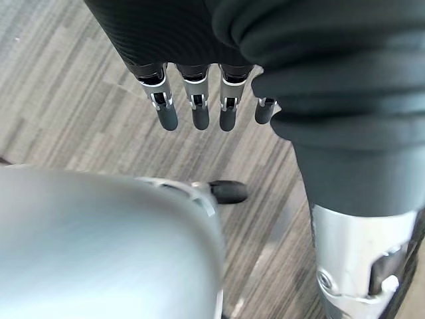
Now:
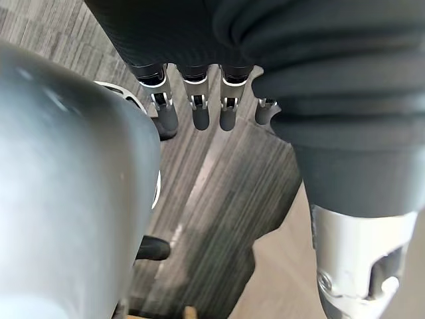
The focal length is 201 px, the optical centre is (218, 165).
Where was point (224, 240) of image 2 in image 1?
out of view
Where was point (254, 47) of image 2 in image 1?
on the gripper
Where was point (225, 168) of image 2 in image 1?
[297, 240]
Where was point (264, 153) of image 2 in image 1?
hidden
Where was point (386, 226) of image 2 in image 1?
on the gripper
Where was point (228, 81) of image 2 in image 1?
on the gripper
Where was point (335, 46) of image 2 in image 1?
on the gripper
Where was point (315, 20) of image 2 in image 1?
on the gripper
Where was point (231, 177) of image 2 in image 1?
[304, 251]
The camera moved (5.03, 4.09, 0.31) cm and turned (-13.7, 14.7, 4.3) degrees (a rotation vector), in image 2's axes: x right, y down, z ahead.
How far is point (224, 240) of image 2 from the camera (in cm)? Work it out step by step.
Same point in image 1: out of view, so can't triangulate
Depth ≈ 64.9 cm
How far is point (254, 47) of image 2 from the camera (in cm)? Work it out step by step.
Same point in image 1: it moves with the camera, so can't triangulate
Depth ≈ 5.5 cm
